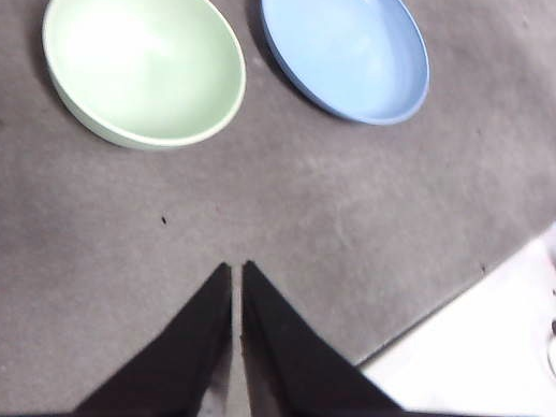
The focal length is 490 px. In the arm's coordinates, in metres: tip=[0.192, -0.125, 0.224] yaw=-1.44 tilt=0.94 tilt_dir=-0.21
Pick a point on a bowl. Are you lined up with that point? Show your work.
Bowl: at (145, 55)
Spot straight below the gripper: (96, 366)
Offset right in the image: about 0.004 m
Offset up in the image: about 0.223 m
Image right, in the arm's axes = (cos(yaw), sin(yaw)) = (cos(-1.44), sin(-1.44)) = (0.130, -0.991)
Image up, in the arm's axes = (-sin(yaw), cos(yaw)) = (0.991, 0.130)
Move = offset right * image right + offset up * image up = 0.004 * (0.130, -0.991) + 0.223 * (0.991, 0.130) = (0.222, 0.025) m
Target = tip + move = (0.192, -0.125) + (0.222, 0.025) = (0.414, -0.100) m
Distance to move = sqrt(0.222^2 + 0.025^2) = 0.223 m
Lined up (within 0.02 m)? 0.223 >= 0.02, so no
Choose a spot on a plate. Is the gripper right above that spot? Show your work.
Plate: at (345, 32)
Spot straight below the gripper: (96, 366)
Offset right in the image: about 0.206 m
Offset up in the image: about 0.327 m
Image right, in the arm's axes = (cos(yaw), sin(yaw)) = (cos(-1.44), sin(-1.44)) = (0.130, -0.991)
Image up, in the arm's axes = (-sin(yaw), cos(yaw)) = (0.991, 0.130)
Move = offset right * image right + offset up * image up = 0.206 * (0.130, -0.991) + 0.327 * (0.991, 0.130) = (0.351, -0.162) m
Target = tip + move = (0.192, -0.125) + (0.351, -0.162) = (0.543, -0.287) m
Distance to move = sqrt(0.351^2 + (-0.162)^2) = 0.387 m
Lined up (within 0.02 m)? 0.387 >= 0.02, so no
